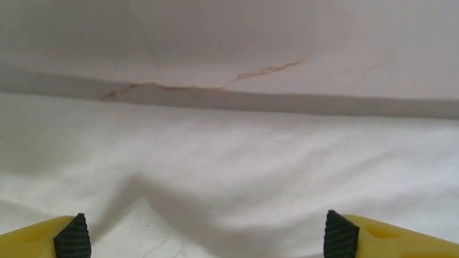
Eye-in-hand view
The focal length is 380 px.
gripper tip distance to the white cloth at (x=204, y=204) = 2 in.
